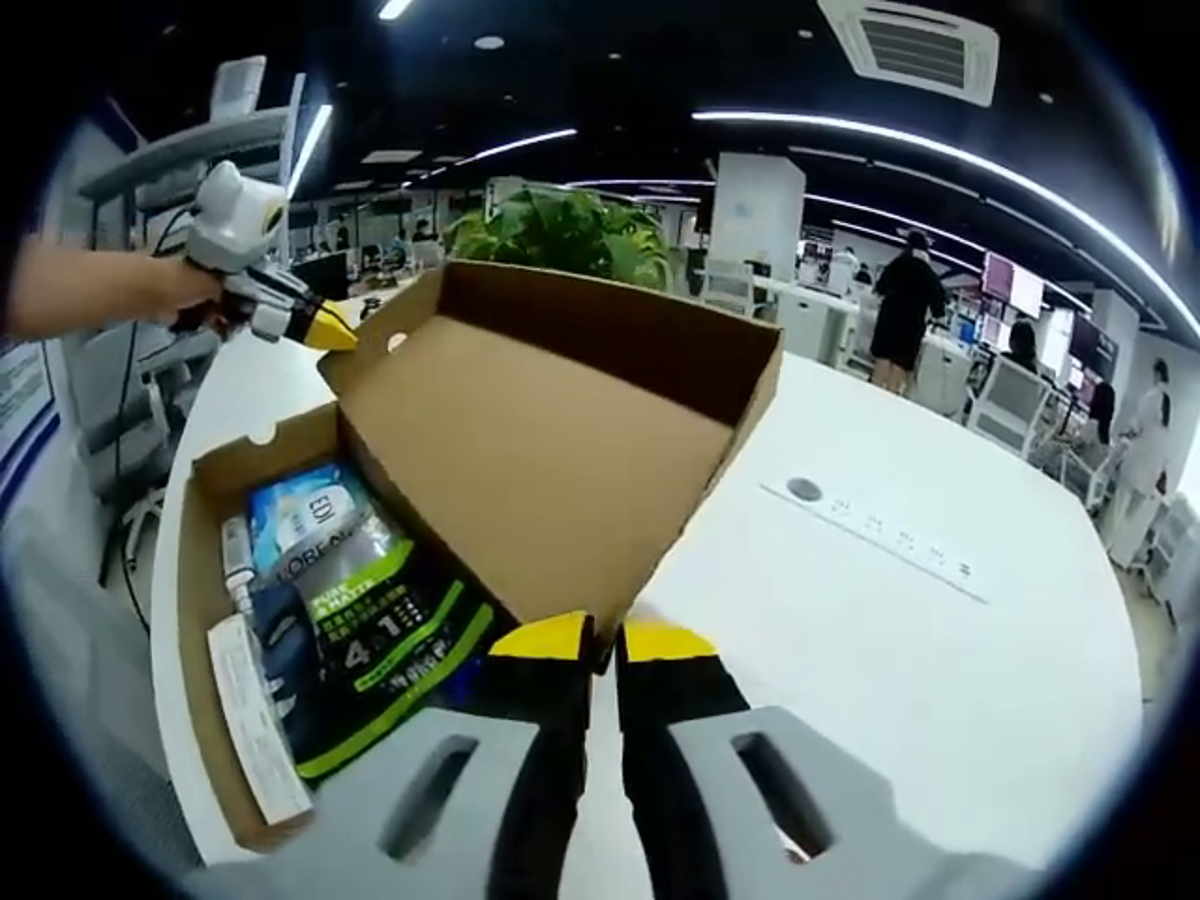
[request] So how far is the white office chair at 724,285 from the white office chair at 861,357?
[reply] 127.1 cm
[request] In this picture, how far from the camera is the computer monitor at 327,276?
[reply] 198.0 cm
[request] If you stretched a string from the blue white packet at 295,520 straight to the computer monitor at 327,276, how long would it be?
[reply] 262.7 cm
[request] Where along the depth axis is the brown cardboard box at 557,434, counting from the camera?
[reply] 20.0 cm
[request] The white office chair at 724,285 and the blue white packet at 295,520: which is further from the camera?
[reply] the white office chair
